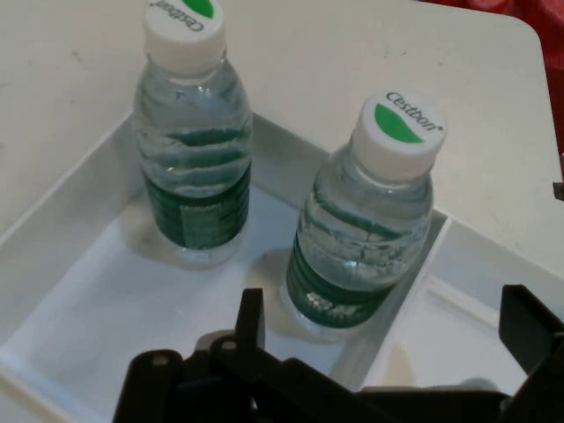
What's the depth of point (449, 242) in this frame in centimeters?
35.6 cm

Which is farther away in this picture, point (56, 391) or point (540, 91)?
point (540, 91)

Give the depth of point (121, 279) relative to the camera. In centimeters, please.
35.4 cm

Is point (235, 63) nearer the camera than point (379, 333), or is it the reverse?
point (379, 333)

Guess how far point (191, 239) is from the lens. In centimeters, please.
31.8 cm

